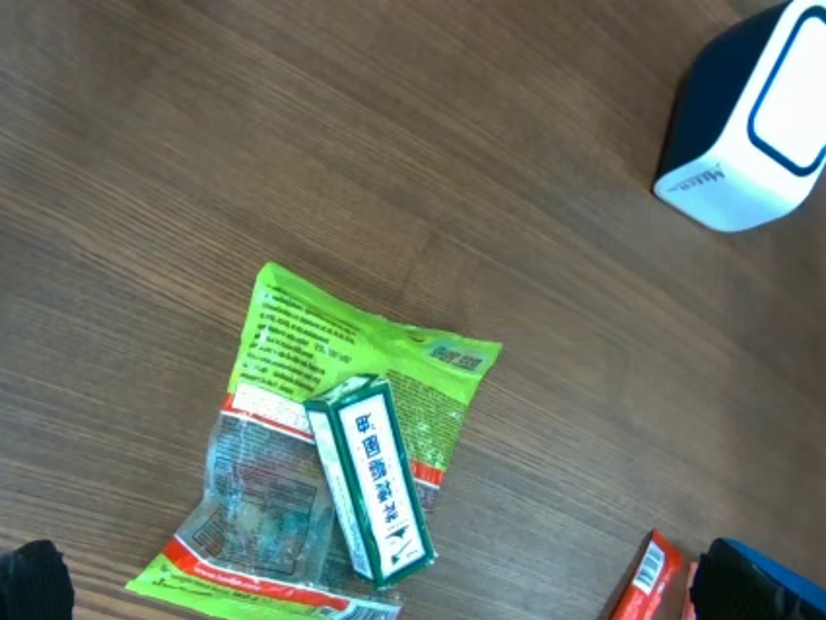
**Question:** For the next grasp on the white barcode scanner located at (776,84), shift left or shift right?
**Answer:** right

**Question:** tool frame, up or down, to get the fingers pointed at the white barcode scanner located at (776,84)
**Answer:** up

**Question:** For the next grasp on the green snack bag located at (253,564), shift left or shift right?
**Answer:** left

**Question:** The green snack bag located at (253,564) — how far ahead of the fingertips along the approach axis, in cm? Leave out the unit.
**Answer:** 13.7

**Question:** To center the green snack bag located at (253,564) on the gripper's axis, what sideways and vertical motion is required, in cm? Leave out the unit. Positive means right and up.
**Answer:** [-5.8, -13.5]

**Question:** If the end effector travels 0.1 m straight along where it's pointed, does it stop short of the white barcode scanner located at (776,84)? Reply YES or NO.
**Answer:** YES

